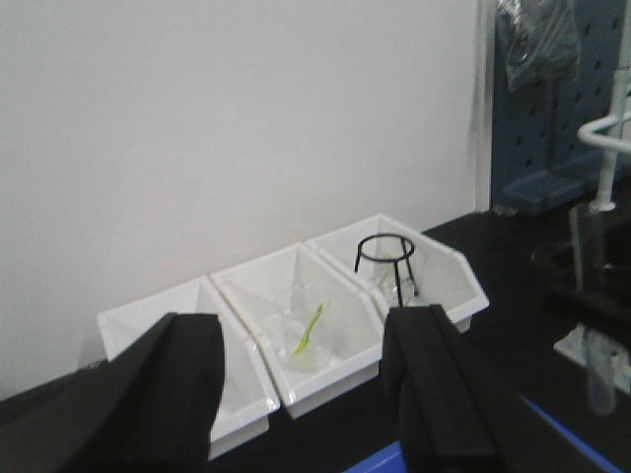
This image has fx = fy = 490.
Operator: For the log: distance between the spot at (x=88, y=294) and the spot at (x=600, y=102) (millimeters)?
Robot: Somewhere around 1093 mm.
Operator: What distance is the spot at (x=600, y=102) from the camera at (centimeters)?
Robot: Somewhere near 108.4 cm.
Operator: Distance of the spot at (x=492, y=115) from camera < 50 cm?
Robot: no
